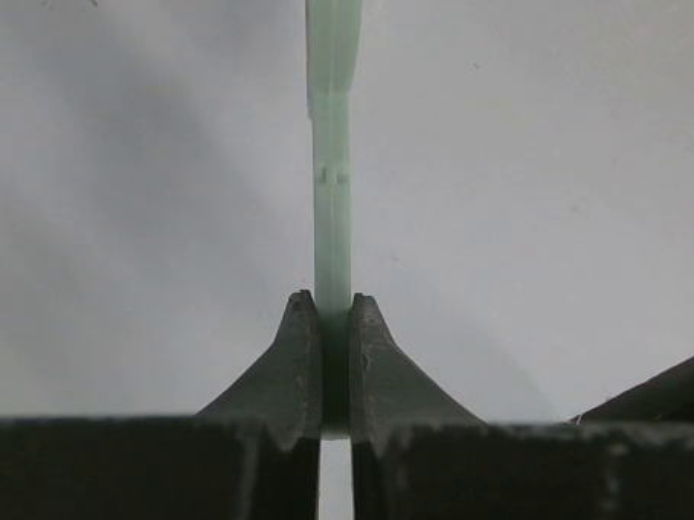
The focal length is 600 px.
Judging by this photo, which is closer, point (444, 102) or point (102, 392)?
point (444, 102)

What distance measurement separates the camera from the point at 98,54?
0.27 m

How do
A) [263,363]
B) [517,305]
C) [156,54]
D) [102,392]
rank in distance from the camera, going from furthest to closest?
[102,392], [517,305], [156,54], [263,363]

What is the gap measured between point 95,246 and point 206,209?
0.218 feet

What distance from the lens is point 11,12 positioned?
0.863ft

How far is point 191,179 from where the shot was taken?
0.28 meters

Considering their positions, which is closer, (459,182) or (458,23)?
(458,23)

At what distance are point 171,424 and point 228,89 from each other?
248mm

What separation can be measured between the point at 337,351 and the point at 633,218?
209 mm

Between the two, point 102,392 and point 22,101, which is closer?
point 22,101

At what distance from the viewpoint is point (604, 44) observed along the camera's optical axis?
0.24 meters

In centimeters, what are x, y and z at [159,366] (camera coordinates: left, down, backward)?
(10.4, 5.9, -33.4)

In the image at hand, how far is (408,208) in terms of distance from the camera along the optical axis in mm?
277

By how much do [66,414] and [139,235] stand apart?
0.437 ft

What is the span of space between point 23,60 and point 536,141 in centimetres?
23.8

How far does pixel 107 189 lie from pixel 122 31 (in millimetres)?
78

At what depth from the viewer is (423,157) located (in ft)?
0.87

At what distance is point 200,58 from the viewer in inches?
10.26

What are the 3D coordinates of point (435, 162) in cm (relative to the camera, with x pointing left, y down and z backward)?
(-4.0, -4.4, -26.6)

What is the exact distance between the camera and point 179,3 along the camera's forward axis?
252mm

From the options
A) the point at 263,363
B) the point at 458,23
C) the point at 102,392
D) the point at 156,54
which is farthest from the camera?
the point at 102,392

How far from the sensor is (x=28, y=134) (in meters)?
0.29

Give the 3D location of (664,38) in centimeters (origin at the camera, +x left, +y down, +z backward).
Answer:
(-12.8, -8.9, -23.3)
